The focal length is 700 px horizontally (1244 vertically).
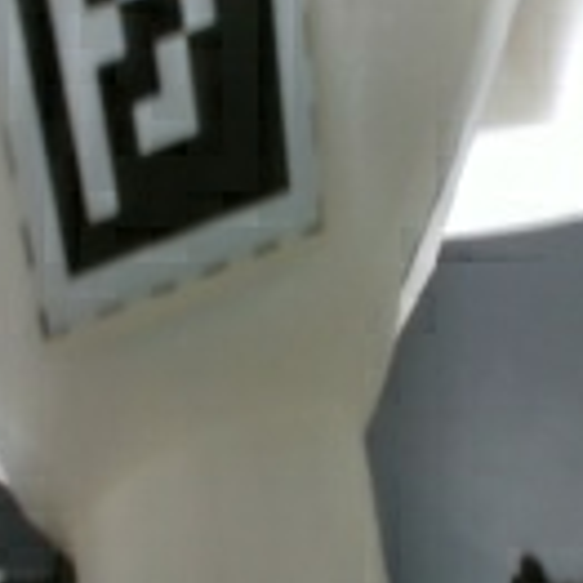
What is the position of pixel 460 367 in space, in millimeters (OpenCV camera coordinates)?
(57, 14, 242)

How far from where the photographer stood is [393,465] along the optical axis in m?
0.270

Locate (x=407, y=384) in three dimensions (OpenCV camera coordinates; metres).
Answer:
(0.040, 0.018, 0.244)

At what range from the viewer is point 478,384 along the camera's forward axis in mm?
248

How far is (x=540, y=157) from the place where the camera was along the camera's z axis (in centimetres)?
15.9

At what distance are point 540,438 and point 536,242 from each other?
73 millimetres

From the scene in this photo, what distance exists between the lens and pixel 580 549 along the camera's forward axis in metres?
0.328

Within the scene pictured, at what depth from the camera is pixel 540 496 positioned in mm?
296

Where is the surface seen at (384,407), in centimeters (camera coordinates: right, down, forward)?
(3.3, 2.3, 24.9)

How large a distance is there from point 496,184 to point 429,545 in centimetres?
16.6

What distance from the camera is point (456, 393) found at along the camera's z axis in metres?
0.250

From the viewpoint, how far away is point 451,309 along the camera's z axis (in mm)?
225

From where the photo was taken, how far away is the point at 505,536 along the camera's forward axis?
31.1cm

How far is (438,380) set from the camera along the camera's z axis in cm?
24.5
